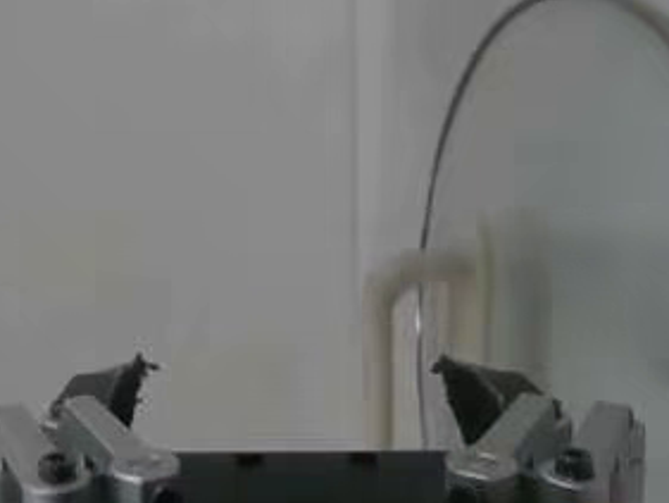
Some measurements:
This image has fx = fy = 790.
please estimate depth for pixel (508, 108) 0.349 m
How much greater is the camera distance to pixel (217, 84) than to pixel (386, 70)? 0.090 m
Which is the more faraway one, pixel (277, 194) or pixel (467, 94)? pixel (277, 194)
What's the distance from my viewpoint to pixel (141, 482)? 0.152 m
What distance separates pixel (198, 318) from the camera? 0.630 m
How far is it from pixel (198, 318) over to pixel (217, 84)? 0.188 m
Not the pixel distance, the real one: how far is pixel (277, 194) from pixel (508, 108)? 0.314 m
